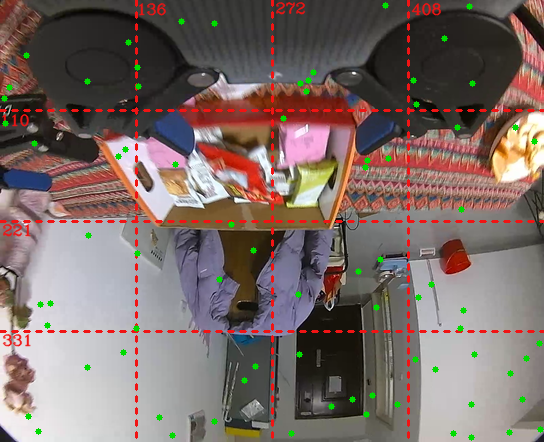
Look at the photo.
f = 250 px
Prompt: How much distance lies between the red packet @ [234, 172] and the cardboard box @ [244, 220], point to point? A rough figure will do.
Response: 160 millimetres.

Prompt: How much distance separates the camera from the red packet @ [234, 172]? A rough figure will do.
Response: 312 millimetres.

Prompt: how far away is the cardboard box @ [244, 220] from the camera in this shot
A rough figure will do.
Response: 459 millimetres.

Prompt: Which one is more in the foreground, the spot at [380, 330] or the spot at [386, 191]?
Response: The spot at [386, 191].

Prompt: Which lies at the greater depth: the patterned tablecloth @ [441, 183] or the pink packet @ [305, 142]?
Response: The patterned tablecloth.

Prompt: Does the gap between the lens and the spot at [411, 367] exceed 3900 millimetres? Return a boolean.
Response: False

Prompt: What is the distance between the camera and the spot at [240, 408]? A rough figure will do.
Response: 2121 millimetres.

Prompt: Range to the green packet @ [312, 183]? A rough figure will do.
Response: 368 millimetres.

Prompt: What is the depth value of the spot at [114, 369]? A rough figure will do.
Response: 816 millimetres.

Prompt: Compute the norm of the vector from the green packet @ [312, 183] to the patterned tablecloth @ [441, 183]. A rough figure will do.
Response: 274 millimetres.

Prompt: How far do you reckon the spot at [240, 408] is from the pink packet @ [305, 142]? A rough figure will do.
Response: 2850 millimetres.

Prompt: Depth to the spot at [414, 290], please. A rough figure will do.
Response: 2224 millimetres.

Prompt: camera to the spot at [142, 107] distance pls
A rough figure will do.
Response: 72 millimetres.

